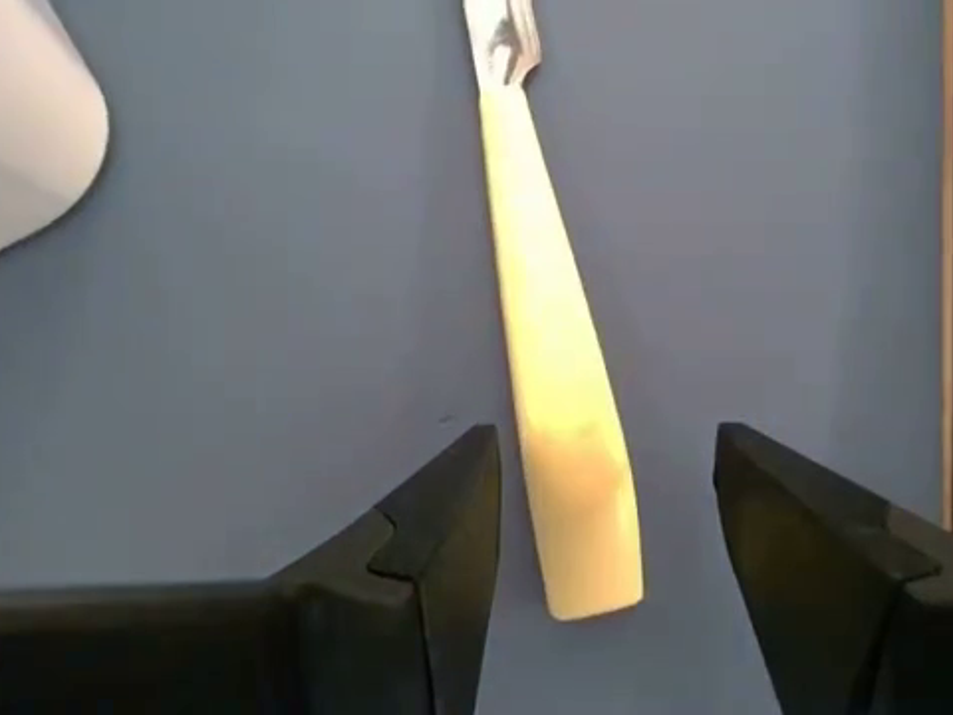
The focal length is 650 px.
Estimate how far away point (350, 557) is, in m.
0.063
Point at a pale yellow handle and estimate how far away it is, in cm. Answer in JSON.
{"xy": [578, 483], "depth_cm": 11.7}
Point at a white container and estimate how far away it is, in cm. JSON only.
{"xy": [6, 102], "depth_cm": 10.9}
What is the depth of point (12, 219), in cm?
12.5
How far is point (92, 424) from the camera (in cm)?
12.4
